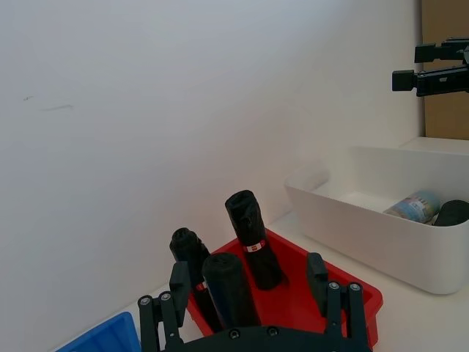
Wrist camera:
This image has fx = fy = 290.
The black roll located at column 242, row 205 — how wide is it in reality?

about 3.8 centimeters

